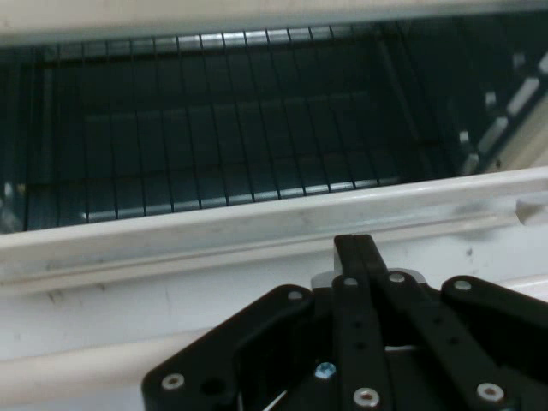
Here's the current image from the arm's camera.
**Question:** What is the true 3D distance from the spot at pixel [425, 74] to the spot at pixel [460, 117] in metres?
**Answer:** 0.072m

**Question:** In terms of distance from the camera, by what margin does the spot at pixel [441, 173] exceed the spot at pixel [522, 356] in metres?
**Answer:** 0.364m

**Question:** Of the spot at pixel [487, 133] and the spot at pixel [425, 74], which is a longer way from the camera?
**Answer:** The spot at pixel [425, 74]

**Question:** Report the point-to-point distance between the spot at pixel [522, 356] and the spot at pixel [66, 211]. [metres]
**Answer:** 0.409m

